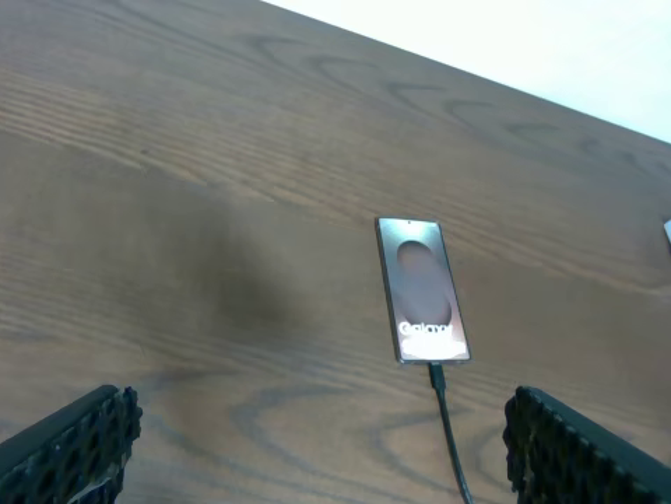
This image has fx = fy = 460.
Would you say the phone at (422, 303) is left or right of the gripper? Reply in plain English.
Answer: To line up with the phone at (422, 303), the gripper must shift right.
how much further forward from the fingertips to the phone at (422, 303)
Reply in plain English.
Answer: To be level with the phone at (422, 303), the gripper must still advance 32.7cm.
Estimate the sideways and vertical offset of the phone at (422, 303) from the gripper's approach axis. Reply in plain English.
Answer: The sideways and vertical offset from the gripper's axis to the phone at (422, 303) is 10.3cm to the right and 18.0cm down.
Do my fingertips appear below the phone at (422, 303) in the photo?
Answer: Yes.
